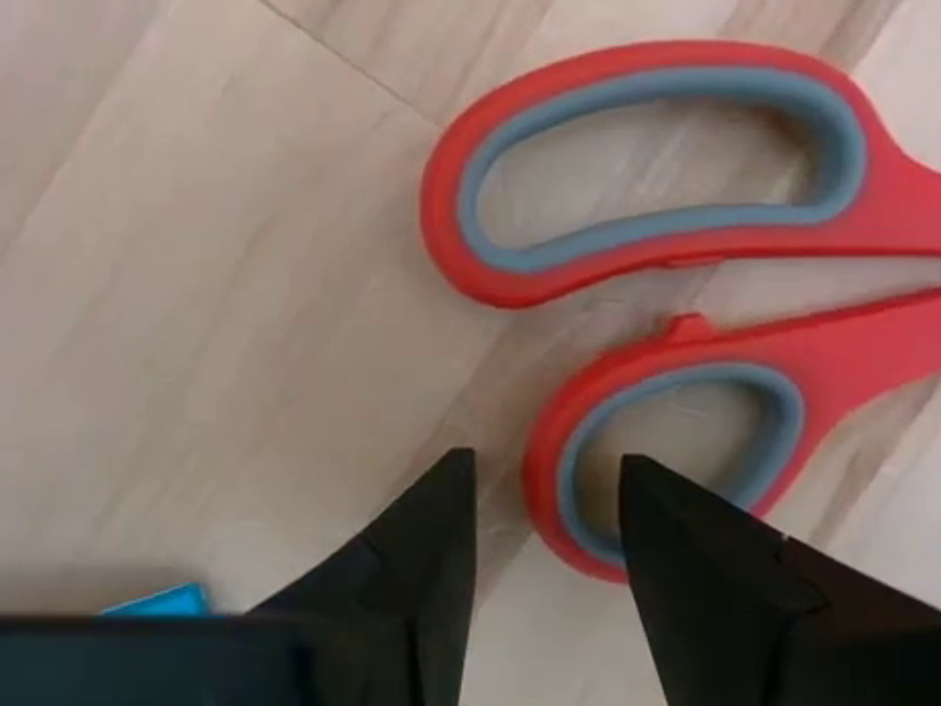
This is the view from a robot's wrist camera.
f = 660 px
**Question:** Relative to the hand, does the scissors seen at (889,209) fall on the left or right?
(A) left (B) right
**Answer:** B

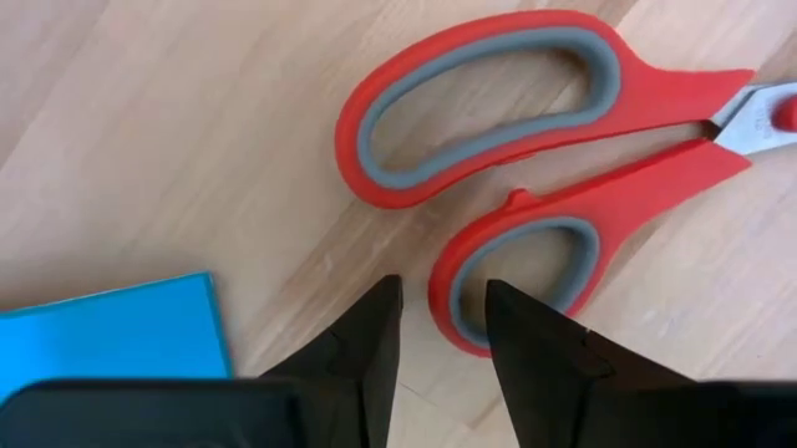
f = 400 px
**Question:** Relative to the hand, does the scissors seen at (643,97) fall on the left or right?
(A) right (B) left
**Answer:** A

